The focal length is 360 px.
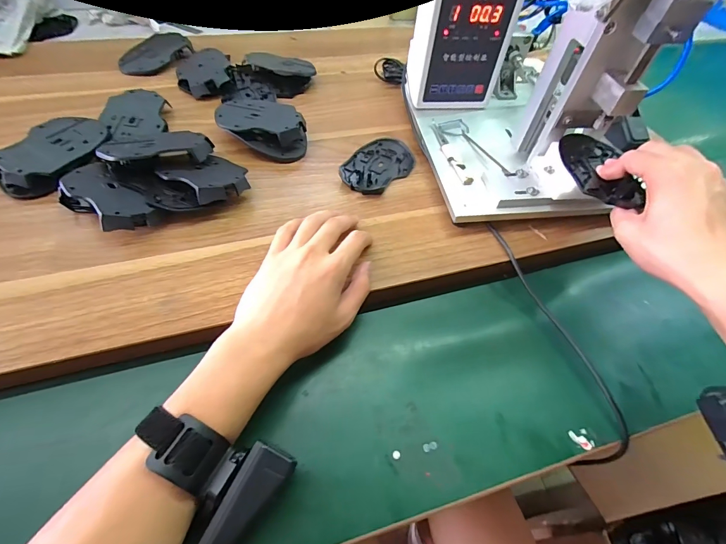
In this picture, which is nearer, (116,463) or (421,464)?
(116,463)

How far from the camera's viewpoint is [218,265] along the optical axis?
0.349 meters

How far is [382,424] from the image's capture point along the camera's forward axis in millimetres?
301

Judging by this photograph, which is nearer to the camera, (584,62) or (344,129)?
(584,62)

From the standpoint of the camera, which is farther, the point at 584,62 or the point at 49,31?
the point at 49,31

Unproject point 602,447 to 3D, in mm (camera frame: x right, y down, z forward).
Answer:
(203, 149, 302)

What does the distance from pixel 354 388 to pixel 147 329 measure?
0.189 m

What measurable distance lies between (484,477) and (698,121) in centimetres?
130.7

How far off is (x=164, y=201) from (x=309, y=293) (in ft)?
0.653

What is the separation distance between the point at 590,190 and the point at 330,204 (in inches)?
10.46

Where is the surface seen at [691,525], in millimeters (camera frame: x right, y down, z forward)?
(544, 421, 592)

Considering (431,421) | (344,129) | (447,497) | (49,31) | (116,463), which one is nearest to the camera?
(116,463)

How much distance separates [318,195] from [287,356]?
0.209 m

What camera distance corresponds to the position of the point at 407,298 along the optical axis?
1.153 ft

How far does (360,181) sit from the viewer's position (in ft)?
1.410

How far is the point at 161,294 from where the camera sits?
1.082 feet

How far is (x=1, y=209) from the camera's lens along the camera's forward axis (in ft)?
1.392

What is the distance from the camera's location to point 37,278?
0.325 metres

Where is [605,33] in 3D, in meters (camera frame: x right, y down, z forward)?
(0.214, -0.211, 0.315)

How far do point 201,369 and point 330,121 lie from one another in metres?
0.383

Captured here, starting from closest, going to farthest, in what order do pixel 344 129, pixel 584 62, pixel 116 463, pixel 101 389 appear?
1. pixel 116 463
2. pixel 584 62
3. pixel 101 389
4. pixel 344 129

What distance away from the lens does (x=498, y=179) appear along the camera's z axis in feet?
1.329

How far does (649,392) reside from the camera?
0.335m
